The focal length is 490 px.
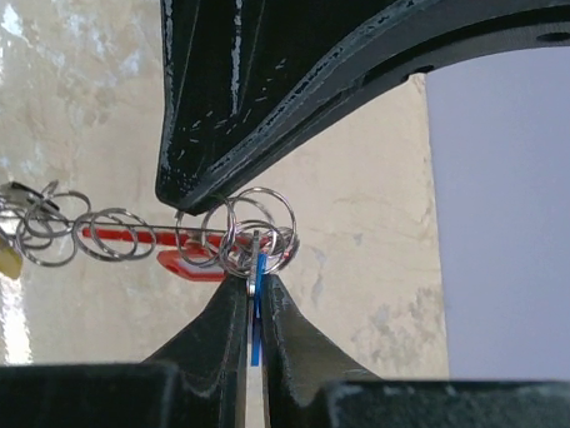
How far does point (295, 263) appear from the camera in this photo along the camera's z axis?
1.839ft

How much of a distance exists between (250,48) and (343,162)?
0.497 metres

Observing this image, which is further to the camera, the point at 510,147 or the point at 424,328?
the point at 424,328

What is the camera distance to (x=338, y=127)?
61.7cm

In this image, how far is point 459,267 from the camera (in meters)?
0.736

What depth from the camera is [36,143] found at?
1.267 ft

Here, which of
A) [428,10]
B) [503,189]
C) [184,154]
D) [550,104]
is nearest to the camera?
[428,10]

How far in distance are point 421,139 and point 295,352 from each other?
689 millimetres

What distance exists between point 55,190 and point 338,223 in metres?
0.334

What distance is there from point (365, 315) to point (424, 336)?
0.135 meters

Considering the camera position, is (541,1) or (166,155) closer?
(541,1)

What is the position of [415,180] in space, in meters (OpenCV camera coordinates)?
(0.187, -0.047, 0.719)

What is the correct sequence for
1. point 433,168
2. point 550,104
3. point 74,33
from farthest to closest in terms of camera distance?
point 433,168, point 550,104, point 74,33

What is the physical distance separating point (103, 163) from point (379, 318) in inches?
16.08

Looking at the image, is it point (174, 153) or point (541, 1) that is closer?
point (541, 1)

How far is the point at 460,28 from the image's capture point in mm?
113

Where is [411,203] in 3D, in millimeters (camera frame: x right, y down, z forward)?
(179, -15, 710)

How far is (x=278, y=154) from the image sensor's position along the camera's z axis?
5.71 inches

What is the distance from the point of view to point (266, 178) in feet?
1.769

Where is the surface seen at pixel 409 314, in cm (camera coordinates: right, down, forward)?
(17.3, 14.1, 69.5)

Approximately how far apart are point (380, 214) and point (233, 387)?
61.0cm

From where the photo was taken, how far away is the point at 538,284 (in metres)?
0.656

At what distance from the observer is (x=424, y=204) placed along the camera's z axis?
28.75 inches
